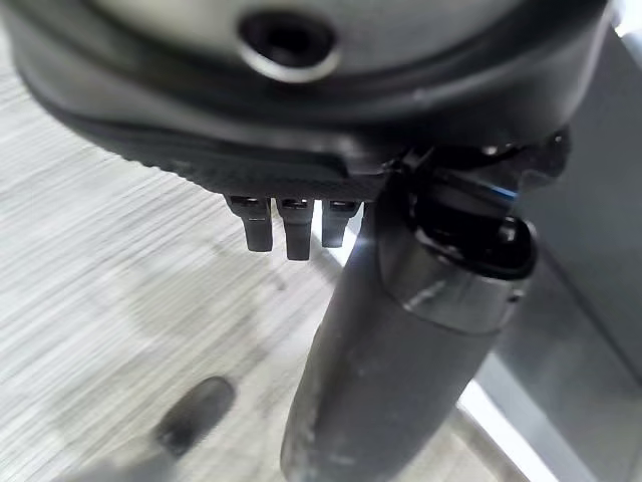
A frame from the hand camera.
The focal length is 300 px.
closest to cam between pixel (324,28) and pixel (199,288)? Answer: Pixel (324,28) is closer.
Compare the depth of pixel (104,380) and pixel (312,36); which is closer to the camera? Answer: Pretty sure it's pixel (312,36).
What's the distance from my viewpoint to pixel (262,408)? Answer: It's about 51.8cm away.
Which of pixel (546,50) or pixel (74,226) is the shorter distance from the camera? Answer: Going with pixel (546,50).
